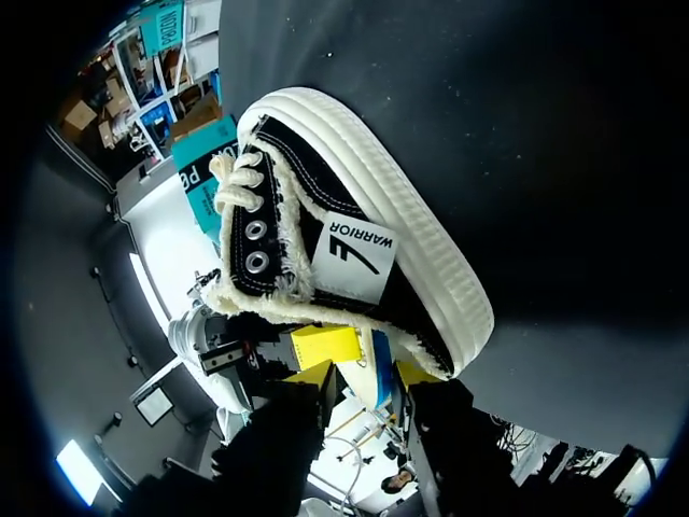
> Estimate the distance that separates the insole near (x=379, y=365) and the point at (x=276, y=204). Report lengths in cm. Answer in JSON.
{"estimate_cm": 10.1}
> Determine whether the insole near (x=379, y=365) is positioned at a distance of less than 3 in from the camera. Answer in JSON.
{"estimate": false}
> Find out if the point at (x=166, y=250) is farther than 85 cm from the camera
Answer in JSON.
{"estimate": true}
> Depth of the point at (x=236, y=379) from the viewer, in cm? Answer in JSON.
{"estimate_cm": 16.3}
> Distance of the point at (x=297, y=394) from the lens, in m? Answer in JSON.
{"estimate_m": 0.071}
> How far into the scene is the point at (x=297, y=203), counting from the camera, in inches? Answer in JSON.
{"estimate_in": 4.4}
